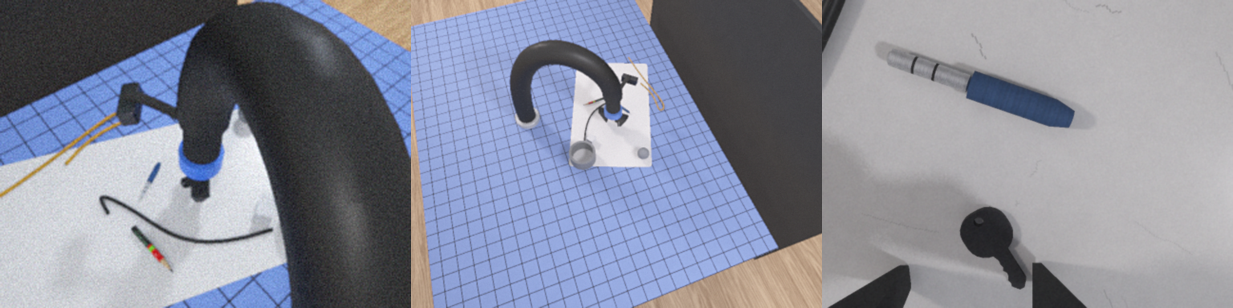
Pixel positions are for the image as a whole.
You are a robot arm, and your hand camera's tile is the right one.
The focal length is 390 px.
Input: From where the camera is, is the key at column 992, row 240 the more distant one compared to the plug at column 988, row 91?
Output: yes
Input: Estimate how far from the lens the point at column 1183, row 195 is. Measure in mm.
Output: roughly 157 millimetres
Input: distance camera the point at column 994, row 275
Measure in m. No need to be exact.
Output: roughly 0.17 metres
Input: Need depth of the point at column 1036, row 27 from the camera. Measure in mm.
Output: roughly 141 millimetres
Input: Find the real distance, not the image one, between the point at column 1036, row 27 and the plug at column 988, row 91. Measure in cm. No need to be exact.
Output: roughly 3 centimetres
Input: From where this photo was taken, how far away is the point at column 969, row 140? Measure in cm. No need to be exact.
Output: roughly 15 centimetres
